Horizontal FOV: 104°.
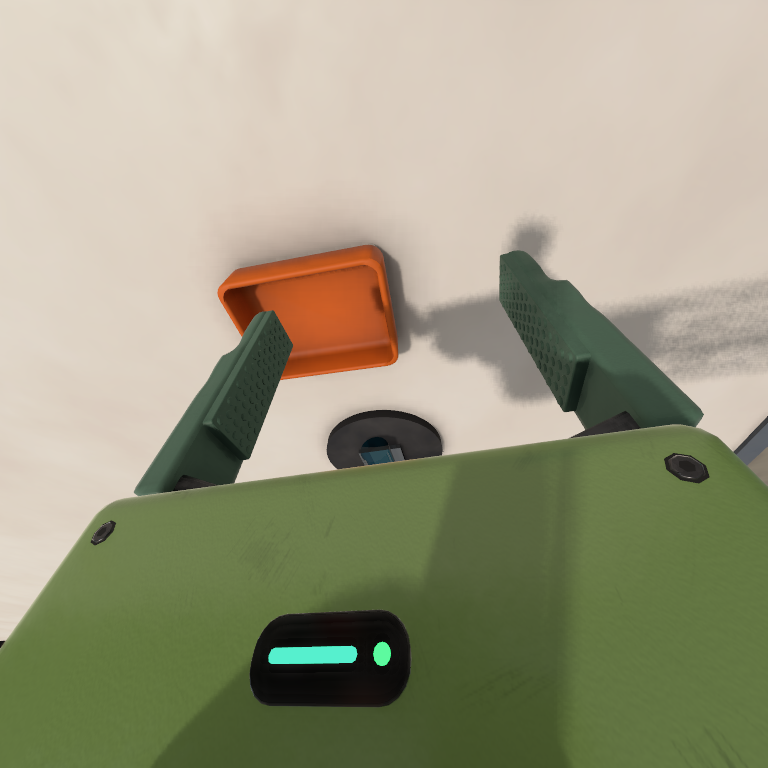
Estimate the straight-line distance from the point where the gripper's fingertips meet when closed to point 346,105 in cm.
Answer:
14.0

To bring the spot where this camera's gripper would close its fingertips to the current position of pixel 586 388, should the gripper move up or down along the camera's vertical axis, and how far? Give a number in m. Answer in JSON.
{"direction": "down", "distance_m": 0.038}

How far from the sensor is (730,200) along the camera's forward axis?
0.701ft

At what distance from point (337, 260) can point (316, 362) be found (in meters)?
0.108

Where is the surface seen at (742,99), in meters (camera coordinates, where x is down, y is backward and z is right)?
(-0.170, -0.178, 0.214)

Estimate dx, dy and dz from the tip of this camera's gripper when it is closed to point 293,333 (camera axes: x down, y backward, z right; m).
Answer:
(-0.011, -0.147, -0.088)

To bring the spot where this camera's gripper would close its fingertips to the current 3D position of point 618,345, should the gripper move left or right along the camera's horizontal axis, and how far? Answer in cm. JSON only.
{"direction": "right", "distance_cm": 5.7}

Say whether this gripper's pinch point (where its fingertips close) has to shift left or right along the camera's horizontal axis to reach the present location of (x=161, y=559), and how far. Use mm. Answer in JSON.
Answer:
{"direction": "left", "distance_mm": 36}

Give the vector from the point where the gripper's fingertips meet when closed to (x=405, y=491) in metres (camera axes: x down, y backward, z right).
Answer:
(0.054, 0.095, 0.003)

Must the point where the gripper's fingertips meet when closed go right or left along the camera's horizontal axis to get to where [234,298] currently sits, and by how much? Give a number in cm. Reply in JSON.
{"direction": "left", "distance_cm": 12.3}

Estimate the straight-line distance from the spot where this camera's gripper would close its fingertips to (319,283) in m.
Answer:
0.134

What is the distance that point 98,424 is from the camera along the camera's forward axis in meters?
0.394

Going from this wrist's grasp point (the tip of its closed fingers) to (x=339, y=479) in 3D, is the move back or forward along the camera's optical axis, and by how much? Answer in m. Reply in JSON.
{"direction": "back", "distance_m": 0.090}

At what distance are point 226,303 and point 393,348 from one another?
139 mm

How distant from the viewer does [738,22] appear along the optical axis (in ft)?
0.519

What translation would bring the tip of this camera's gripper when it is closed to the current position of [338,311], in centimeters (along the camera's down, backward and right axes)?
(-2.9, -13.0, -4.2)

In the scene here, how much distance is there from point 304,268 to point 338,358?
9.6 centimetres

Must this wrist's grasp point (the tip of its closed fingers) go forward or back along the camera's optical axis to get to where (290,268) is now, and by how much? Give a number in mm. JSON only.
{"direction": "forward", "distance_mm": 81}

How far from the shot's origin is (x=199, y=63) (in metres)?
0.170

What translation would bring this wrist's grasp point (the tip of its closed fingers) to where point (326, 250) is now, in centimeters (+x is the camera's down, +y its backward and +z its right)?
(-7.0, -9.8, -4.7)
